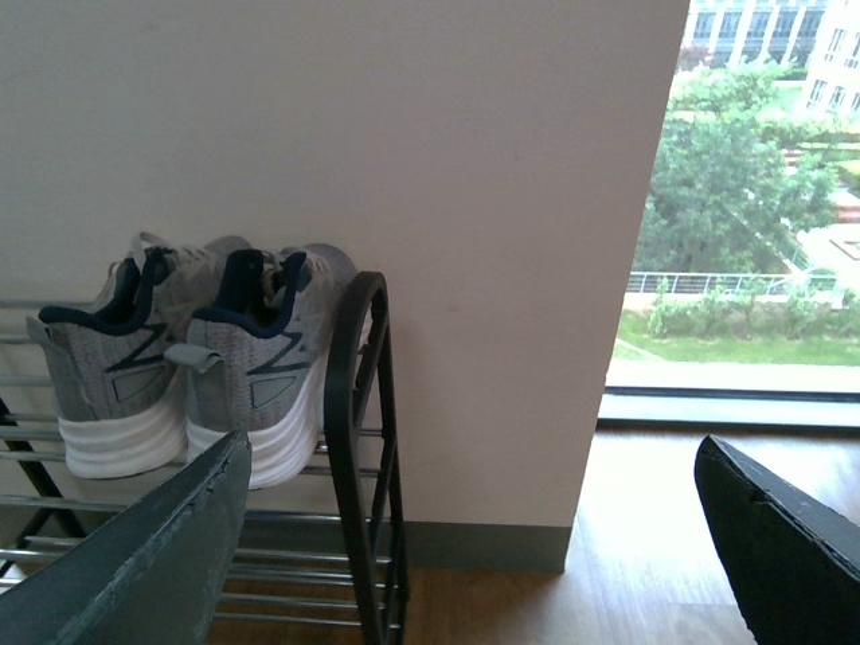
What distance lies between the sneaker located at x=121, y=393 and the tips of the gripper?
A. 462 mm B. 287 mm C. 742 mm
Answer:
B.
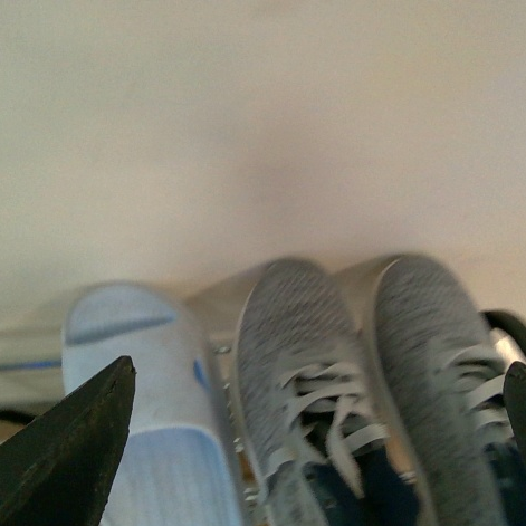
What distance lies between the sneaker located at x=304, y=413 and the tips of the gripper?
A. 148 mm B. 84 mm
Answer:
A.
